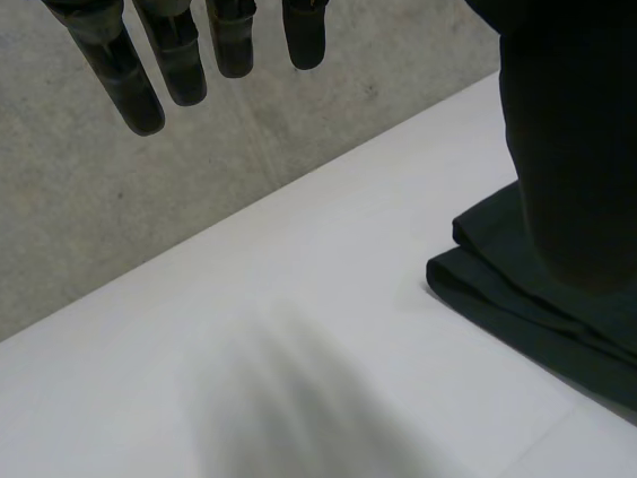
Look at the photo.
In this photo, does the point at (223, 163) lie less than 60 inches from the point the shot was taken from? yes
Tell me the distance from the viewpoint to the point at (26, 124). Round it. about 21 inches
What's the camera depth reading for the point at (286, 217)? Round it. about 22 inches
